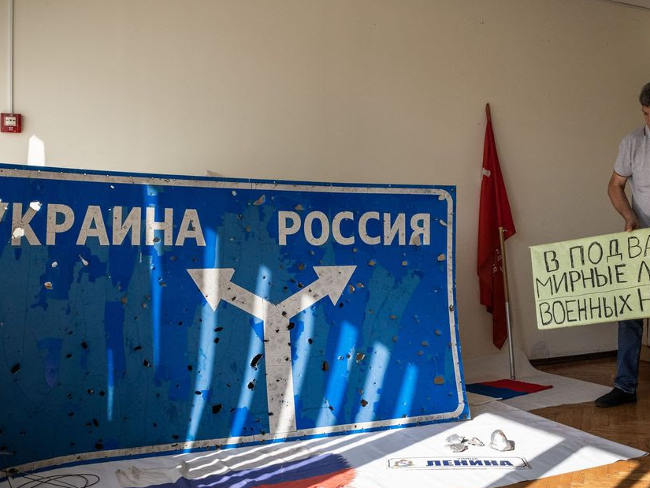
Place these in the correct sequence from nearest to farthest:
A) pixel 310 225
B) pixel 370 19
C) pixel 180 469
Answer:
pixel 180 469 < pixel 310 225 < pixel 370 19

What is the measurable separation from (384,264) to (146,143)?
55.3 inches

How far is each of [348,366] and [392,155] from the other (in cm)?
162

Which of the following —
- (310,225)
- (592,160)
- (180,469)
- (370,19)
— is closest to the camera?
(180,469)

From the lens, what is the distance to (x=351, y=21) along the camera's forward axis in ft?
13.8

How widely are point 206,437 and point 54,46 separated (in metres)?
2.02

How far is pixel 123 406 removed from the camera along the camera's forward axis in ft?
9.09

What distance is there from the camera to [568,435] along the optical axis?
2974 mm

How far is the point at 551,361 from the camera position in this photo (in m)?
4.80

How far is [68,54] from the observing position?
3543mm

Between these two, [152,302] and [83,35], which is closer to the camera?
[152,302]

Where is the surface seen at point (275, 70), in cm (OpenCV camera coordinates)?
(-28, -97, 399)

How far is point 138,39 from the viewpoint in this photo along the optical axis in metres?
3.68

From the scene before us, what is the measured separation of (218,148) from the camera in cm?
384

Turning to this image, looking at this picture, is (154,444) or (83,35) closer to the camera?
(154,444)

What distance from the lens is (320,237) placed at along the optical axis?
3154 millimetres

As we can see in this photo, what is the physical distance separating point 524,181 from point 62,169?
3104mm

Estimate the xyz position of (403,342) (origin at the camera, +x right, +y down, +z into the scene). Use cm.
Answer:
(35, 44, 320)

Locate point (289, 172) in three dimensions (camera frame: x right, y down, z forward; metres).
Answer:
(-0.20, -0.40, 4.00)

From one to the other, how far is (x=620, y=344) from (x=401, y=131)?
1768mm

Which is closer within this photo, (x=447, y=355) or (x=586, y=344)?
(x=447, y=355)

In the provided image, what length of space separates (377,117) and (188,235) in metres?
1.74

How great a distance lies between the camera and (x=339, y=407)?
3.06 m
